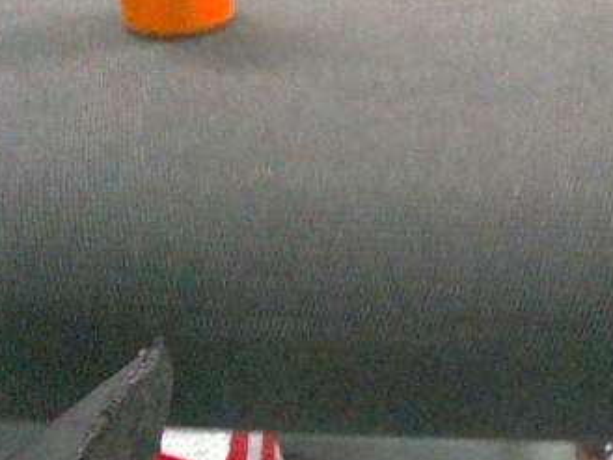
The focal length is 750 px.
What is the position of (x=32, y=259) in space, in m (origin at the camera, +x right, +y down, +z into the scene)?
(-0.072, 0.008, 0.209)

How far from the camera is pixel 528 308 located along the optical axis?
198 millimetres

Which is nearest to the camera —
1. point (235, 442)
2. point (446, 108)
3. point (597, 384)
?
point (597, 384)

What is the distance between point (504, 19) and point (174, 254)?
198 mm

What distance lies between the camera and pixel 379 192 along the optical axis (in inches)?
8.30

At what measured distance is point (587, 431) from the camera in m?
0.216

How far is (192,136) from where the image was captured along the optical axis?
0.232 metres

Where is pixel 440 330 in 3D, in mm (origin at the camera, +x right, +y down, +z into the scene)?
(37, 27, 202)

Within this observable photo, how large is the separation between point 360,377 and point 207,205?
0.063m

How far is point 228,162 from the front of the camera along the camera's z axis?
0.720 ft

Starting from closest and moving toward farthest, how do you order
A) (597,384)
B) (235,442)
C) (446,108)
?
(597,384) < (446,108) < (235,442)

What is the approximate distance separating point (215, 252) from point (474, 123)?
0.300ft

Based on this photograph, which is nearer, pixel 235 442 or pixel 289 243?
pixel 289 243

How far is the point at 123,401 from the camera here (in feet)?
0.302

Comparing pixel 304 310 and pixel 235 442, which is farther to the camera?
pixel 235 442

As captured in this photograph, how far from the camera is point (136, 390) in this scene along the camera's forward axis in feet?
0.312

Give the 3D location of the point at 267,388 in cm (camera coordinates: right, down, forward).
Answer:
(-1.0, 4.5, 21.5)

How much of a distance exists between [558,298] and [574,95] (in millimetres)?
88

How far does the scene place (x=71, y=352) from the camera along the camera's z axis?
21.5 cm

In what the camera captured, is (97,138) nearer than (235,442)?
Yes

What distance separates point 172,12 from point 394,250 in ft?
0.504

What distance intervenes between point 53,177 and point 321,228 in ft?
0.252

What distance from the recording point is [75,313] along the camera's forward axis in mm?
211
